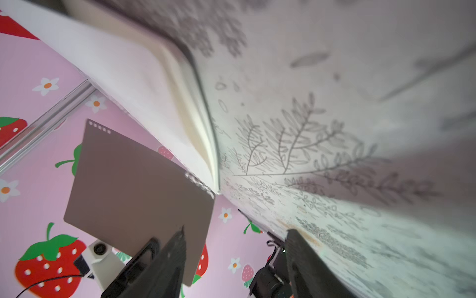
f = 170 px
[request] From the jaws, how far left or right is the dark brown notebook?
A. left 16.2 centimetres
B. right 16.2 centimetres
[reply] A
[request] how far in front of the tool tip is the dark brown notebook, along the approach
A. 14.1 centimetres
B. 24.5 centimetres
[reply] A
